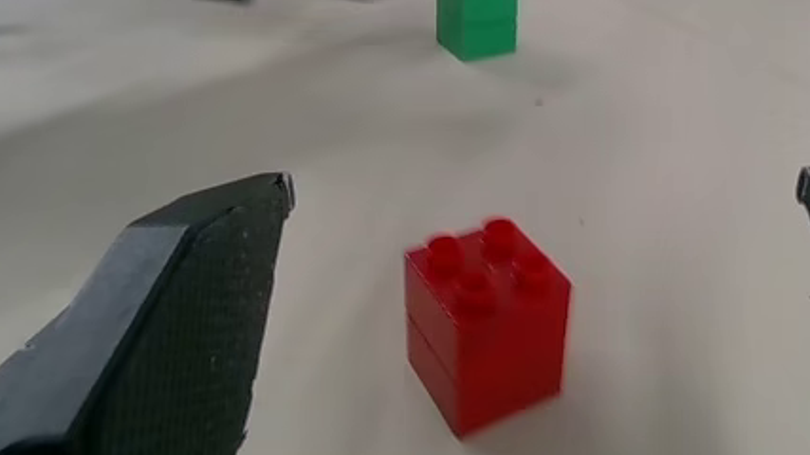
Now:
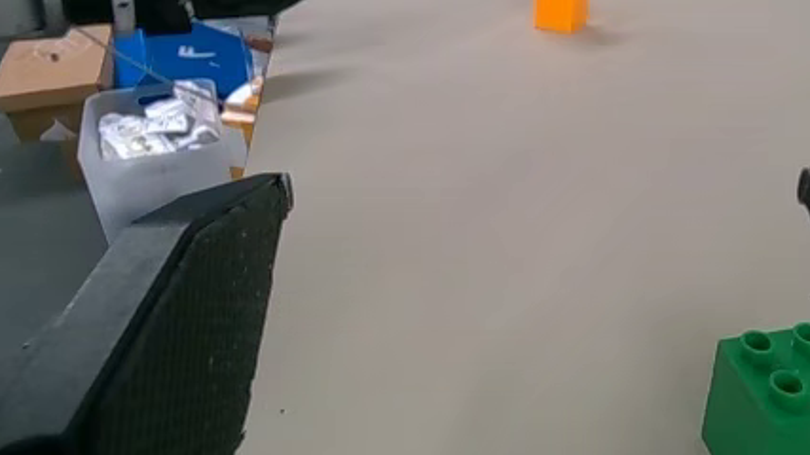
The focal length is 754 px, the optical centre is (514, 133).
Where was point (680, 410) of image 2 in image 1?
[293, 182]
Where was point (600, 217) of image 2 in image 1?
[236, 63]
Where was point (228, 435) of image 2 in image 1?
on the gripper
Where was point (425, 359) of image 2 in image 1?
[53, 185]
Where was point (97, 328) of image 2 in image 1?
on the gripper
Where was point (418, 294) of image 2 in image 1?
[47, 141]
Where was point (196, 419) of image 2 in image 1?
on the gripper
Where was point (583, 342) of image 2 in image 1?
[210, 151]
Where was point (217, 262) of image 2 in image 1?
on the gripper
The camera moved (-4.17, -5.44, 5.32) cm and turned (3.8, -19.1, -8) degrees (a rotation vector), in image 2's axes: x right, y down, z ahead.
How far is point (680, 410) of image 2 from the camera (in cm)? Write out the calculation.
Same point in image 1: (293, 182)
Lens distortion: small
With the camera's turn undone = (293, 182) rotated by (-3.8, 19.1, 8) degrees = (541, 217)
Parallax in y = 217 − 410 = -193 px
Pixels from centre = 217 − 133 = 84 px
Depth = (focal length × move down − pixels from centre × move ahead) ÷ parallax = (754 × (-5.44) − 84 × 5.32) ÷ (-193) = (-4101.76 − 446.88) ÷ (-193) = -4548.64 ÷ (-193) = 23.6 cm
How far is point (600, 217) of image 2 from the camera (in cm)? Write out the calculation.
Same point in image 1: (236, 63)
Lens distortion: small
With the camera's turn undone = (236, 63) rotated by (-3.8, 19.1, 8) degrees = (507, 98)
Parallax in y = 98 − 217 = -119 px
Pixels from centre = 98 − 133 = -35 px
Depth = (focal length × move down − pixels from centre × move ahead) ÷ parallax = (754 × (-5.44) − (-35) × 5.32) ÷ (-119) = (-4101.76 − (-186.2)) ÷ (-119) = -3915.56 ÷ (-119) = 32.9 cm
